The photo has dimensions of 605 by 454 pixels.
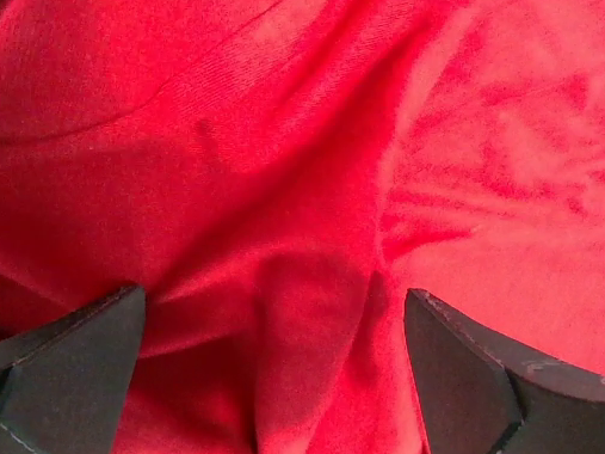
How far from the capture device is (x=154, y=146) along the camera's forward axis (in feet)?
0.42

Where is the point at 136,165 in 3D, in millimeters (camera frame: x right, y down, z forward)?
(-47, -17, 131)

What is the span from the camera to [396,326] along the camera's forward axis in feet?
0.57

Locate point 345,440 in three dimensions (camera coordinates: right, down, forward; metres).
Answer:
(0.017, 0.083, 0.179)

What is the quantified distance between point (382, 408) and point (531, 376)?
11.1cm

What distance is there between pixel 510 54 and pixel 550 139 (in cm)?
3.7

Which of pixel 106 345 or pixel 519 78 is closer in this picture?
pixel 106 345

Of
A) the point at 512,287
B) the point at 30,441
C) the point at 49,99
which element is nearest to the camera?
the point at 30,441

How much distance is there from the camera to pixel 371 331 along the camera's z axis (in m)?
0.17

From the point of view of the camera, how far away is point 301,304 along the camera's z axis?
15.6 centimetres

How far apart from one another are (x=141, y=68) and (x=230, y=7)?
28 millimetres

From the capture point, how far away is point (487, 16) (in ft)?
0.49

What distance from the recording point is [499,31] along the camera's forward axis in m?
0.15

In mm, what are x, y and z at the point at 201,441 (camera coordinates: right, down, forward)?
(-34, 73, 155)

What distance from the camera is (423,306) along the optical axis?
0.13 meters

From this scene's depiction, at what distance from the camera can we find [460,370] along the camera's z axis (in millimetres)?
99

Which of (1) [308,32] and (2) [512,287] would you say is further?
(2) [512,287]

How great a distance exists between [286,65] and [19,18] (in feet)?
0.21

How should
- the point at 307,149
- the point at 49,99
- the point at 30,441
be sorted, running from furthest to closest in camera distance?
the point at 307,149
the point at 49,99
the point at 30,441

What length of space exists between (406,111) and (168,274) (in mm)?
88

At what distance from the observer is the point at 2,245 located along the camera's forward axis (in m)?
0.12

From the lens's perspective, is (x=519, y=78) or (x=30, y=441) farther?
(x=519, y=78)

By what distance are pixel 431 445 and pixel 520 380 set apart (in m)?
0.05
